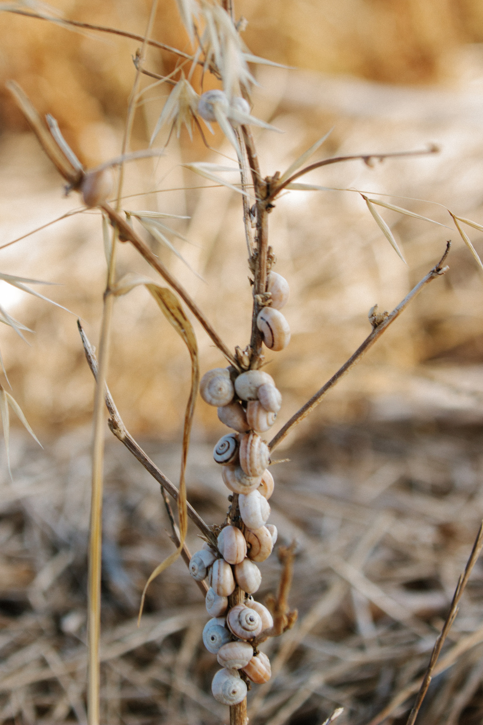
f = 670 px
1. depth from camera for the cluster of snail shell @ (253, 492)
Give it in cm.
approx. 21.6 cm
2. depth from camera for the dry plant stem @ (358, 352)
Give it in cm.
approx. 23.3 cm
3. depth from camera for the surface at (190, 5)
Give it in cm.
approx. 19.7 cm
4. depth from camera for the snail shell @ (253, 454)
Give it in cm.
approx. 20.7 cm
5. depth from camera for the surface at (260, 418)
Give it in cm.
approx. 20.7 cm
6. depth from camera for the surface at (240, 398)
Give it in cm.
approx. 21.3 cm
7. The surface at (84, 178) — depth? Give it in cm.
approx. 17.9 cm
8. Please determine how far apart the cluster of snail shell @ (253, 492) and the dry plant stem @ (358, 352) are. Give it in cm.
approx. 6.1 cm
